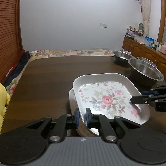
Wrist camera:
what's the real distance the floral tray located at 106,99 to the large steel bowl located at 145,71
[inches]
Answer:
I get 13.2 inches.
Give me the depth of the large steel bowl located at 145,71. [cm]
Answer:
Maybe 39.0 centimeters.
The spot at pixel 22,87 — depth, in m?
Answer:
Roughly 0.277 meters from the viewpoint.
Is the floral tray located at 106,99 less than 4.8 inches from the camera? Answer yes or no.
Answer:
No
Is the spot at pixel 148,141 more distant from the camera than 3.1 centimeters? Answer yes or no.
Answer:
Yes
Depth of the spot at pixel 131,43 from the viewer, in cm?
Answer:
Roughly 186.4 centimeters from the viewpoint.
